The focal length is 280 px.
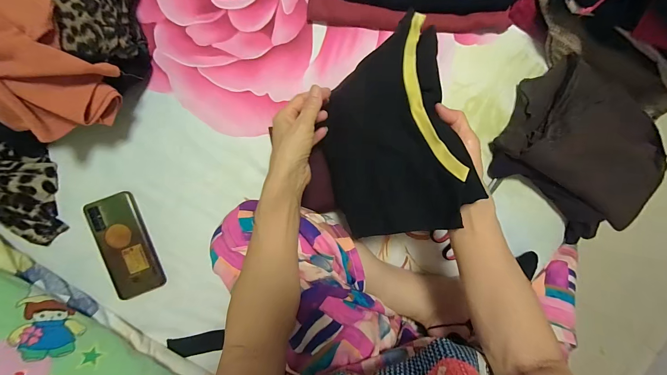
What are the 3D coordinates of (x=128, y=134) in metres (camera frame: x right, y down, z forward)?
(-0.322, -0.083, 0.442)

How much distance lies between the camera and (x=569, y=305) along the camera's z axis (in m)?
0.48

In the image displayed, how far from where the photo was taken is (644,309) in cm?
104.4

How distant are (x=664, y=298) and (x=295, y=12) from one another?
1535mm

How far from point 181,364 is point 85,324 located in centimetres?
14.4

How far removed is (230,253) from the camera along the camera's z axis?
1.176ft

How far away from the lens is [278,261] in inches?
12.50

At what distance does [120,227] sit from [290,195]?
0.31m

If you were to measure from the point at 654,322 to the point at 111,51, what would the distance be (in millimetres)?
1721

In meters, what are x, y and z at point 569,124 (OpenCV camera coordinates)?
(0.353, -0.094, 0.422)

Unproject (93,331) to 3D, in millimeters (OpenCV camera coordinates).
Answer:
(-332, 200, 389)

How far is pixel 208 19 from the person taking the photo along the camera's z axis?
442mm

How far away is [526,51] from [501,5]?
86 millimetres

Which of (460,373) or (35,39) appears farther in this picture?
(35,39)

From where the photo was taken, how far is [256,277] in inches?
12.27

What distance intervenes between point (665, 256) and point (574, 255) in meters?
0.91

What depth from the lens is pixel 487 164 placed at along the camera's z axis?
460 millimetres

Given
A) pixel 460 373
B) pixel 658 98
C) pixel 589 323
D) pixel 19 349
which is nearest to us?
pixel 460 373

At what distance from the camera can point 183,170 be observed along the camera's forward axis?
44.1 centimetres

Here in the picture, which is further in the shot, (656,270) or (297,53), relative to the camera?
(656,270)

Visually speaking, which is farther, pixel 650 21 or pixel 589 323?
pixel 589 323

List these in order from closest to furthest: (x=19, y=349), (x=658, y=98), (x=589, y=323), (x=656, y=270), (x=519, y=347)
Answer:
(x=519, y=347) < (x=19, y=349) < (x=658, y=98) < (x=656, y=270) < (x=589, y=323)

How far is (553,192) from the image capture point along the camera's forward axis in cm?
45.1
